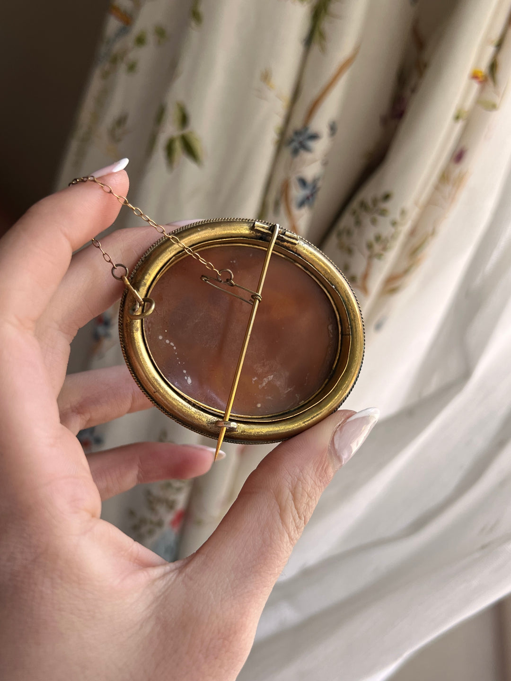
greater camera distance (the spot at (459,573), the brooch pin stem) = spot at (459,573)
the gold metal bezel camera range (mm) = 182
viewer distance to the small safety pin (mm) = 178
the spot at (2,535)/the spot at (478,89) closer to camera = spot at (2,535)
